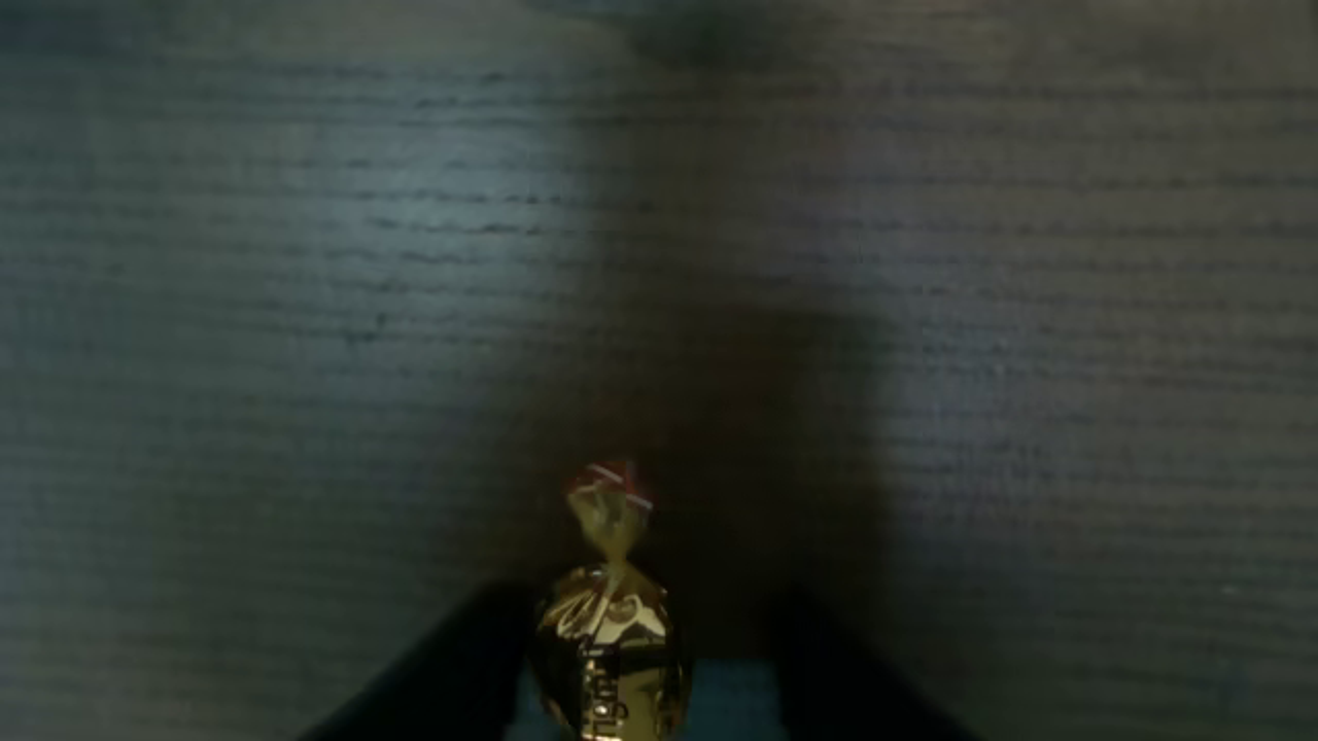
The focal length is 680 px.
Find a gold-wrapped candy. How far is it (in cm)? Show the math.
Location: (610, 667)
Endpoints: (538, 622), (666, 593)
Span in the image = √((666 − 538)² + (622 − 593)²) = 131 px
Physical span ≈ 1.5 cm
Distance = focal length × physical span / span in the image = 680 × 1.5 / 131 = 7.8 cm
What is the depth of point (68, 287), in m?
0.088
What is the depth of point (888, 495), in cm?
9.1
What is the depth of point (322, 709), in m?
0.099
